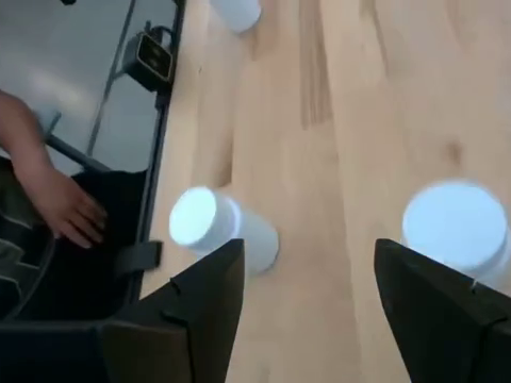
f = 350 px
### Is the target, the bottle @ 216,230, left or right of where the fingers are?
left

